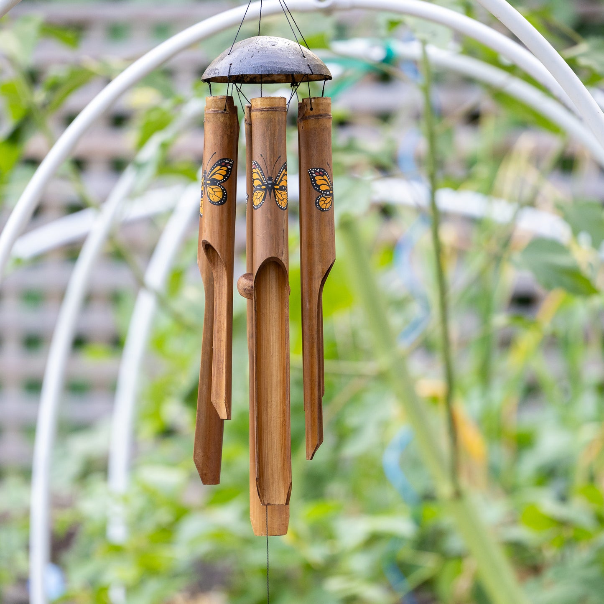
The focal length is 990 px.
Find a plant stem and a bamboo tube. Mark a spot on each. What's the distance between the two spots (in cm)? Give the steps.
Plant stem: pixel (439, 269), depth ≈ 140.8 cm
Bamboo tube: pixel (245, 291), depth ≈ 92.1 cm
Difference across the image ≈ 25.2 cm
Depth difference = 140.8 - 92.1 = 48.7 cm
Total distance = √(difference across the image² + depth difference²) = √(25.2² + 48.7²) = 54.8 cm
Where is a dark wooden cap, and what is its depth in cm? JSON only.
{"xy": [266, 63], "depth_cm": 85.1}
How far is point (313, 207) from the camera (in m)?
0.934
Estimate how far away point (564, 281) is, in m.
1.388
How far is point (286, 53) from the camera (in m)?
0.861
